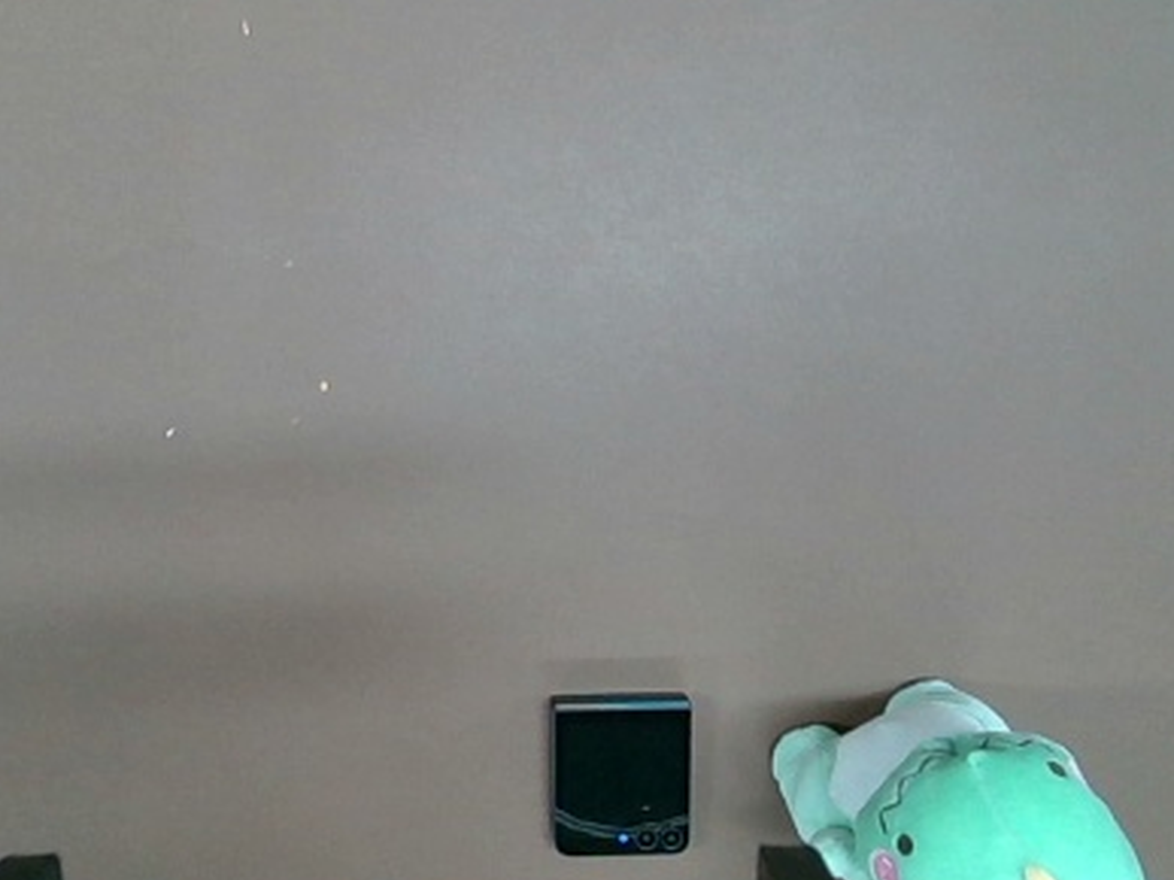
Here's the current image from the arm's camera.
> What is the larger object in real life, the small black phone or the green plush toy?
The green plush toy.
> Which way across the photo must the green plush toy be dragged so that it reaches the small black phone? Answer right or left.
Left.
